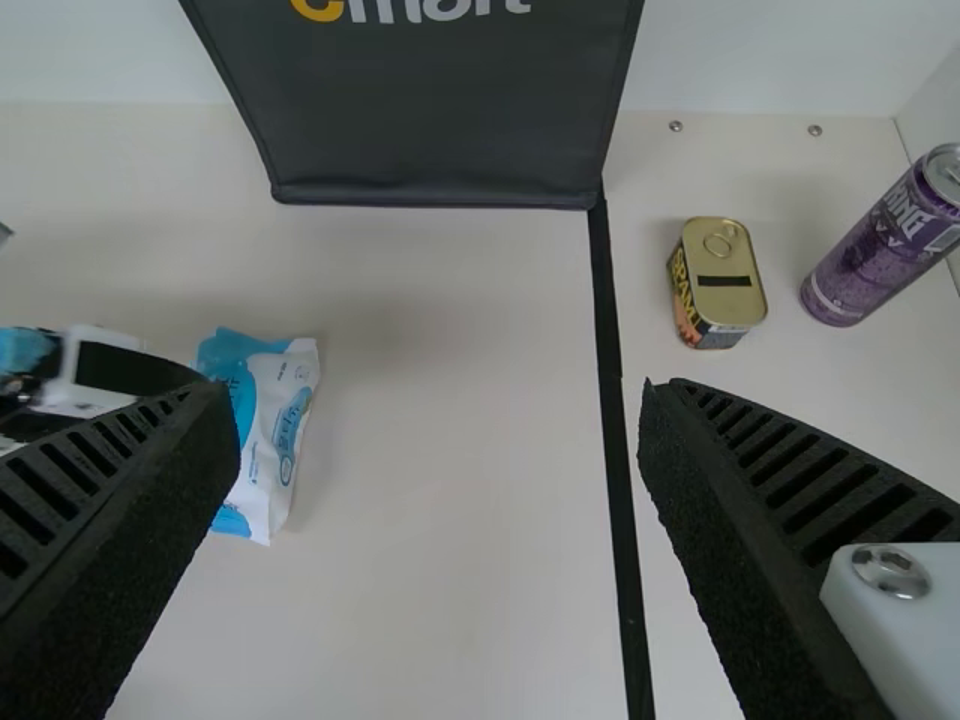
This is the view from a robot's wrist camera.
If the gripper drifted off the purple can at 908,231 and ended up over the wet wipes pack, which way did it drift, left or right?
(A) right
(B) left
(B) left
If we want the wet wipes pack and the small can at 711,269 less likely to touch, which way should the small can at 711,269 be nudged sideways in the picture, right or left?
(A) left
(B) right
(B) right
